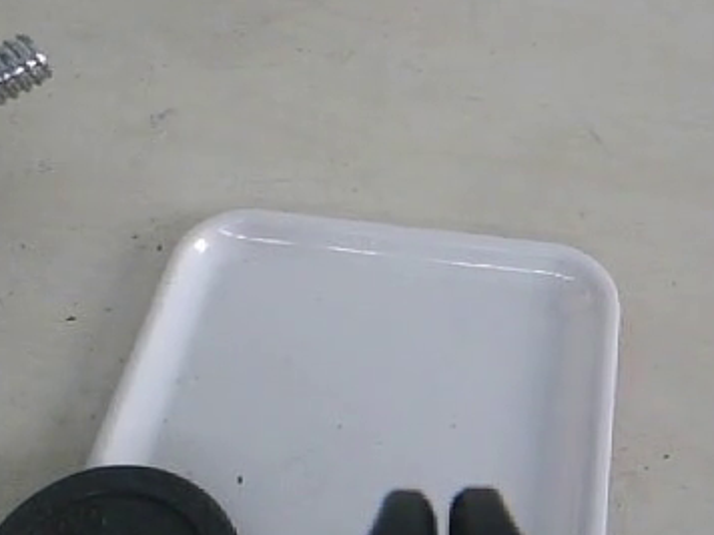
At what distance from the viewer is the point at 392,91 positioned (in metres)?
0.501

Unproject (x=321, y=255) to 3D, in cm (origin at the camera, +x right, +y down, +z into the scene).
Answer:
(-1.6, -0.5, 44.6)

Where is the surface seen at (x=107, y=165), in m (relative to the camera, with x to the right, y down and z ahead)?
(-0.119, -0.049, 0.494)

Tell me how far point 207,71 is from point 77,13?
0.297ft

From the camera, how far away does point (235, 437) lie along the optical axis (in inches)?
15.73

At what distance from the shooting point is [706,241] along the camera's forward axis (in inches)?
16.80

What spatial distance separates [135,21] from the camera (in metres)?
0.552

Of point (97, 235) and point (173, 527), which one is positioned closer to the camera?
point (173, 527)

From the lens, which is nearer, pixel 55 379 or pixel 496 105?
pixel 55 379

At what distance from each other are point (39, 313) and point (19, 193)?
7.3 cm

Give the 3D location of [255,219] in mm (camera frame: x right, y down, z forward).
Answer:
(-45, -22, 454)

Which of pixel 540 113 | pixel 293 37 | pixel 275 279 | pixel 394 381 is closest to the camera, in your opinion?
pixel 394 381

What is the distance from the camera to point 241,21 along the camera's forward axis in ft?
1.781

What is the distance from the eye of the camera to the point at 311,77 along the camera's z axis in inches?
20.20

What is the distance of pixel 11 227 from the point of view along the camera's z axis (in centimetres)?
47.8

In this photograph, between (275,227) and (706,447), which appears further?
(275,227)

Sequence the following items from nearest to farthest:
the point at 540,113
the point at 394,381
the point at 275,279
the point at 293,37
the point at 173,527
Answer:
the point at 173,527, the point at 394,381, the point at 275,279, the point at 540,113, the point at 293,37

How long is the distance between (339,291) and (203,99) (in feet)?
0.465

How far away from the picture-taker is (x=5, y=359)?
0.437 meters

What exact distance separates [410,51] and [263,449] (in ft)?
0.757

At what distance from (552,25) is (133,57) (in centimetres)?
22.0

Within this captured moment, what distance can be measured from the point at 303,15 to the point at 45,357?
22.8 cm

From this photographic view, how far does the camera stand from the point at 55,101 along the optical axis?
0.523 m
